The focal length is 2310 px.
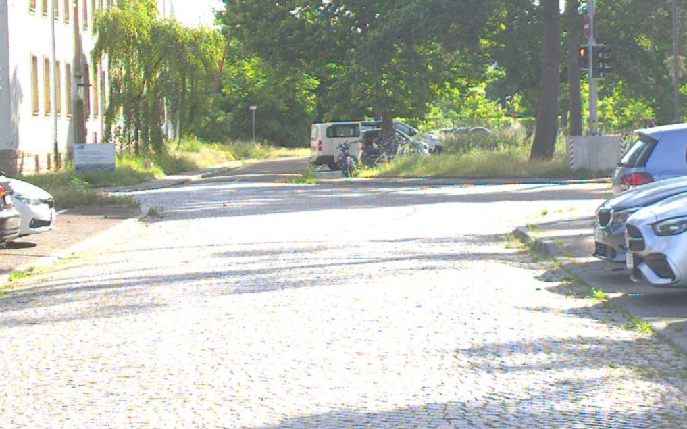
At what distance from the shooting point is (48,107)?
76.1 metres

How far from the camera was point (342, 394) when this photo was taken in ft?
42.5

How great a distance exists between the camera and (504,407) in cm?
1259

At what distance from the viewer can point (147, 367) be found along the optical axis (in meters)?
14.6

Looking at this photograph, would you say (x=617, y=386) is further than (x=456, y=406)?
Yes

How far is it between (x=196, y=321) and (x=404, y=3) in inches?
2422

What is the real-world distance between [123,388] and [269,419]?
1662 millimetres

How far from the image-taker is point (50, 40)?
3029 inches

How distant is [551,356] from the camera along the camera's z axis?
49.5ft

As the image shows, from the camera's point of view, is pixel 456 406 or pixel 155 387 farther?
pixel 155 387

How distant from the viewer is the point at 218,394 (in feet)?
42.5

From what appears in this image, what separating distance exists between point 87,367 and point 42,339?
2343 mm

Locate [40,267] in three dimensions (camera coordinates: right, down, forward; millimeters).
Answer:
(-3503, 610, 26872)

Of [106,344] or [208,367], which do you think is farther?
[106,344]

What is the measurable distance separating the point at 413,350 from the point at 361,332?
4.82 ft

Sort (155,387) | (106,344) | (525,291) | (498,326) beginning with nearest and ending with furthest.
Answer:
(155,387), (106,344), (498,326), (525,291)

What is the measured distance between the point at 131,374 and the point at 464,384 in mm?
2235

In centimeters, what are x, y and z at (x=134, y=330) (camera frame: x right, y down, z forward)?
(-156, 86, 1740)

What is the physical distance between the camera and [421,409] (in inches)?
488

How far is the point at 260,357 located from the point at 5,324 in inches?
176

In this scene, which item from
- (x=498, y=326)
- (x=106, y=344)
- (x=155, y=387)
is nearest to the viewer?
(x=155, y=387)

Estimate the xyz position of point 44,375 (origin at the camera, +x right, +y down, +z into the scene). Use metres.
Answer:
(-1.85, 0.99, 14.40)

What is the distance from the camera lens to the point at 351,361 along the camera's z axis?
581 inches
